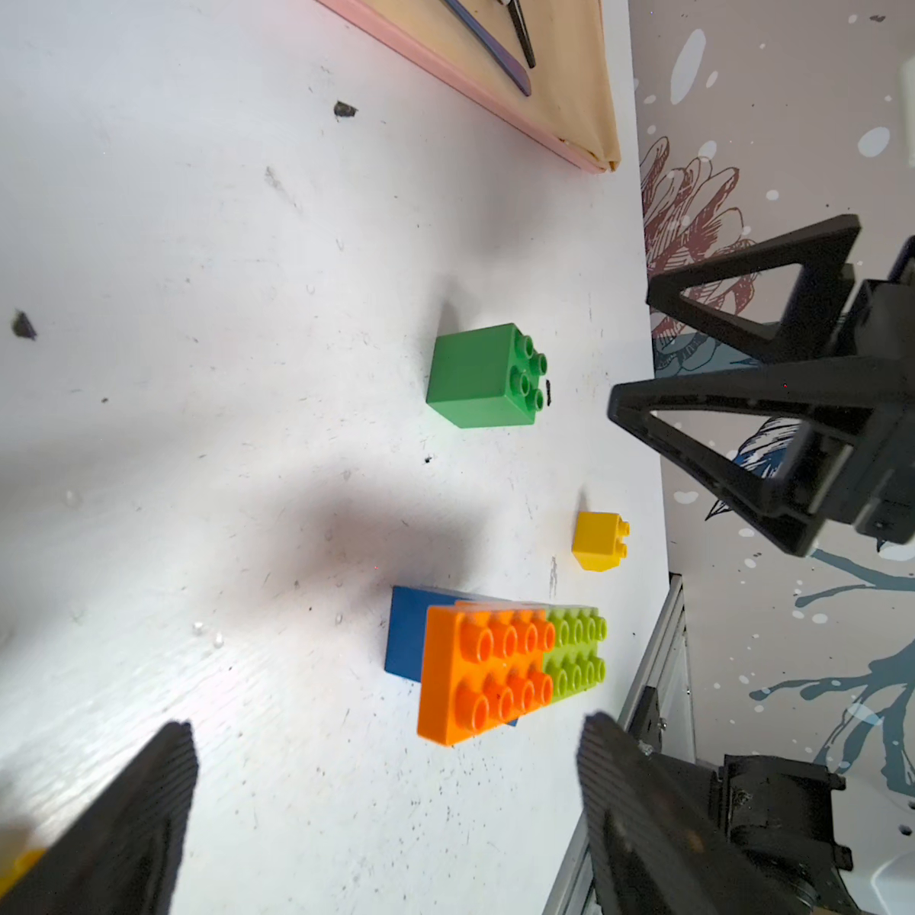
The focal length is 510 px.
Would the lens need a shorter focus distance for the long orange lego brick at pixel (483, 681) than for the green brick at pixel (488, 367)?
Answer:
yes
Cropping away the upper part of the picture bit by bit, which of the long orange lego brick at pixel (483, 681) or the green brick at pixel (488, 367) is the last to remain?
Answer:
the long orange lego brick
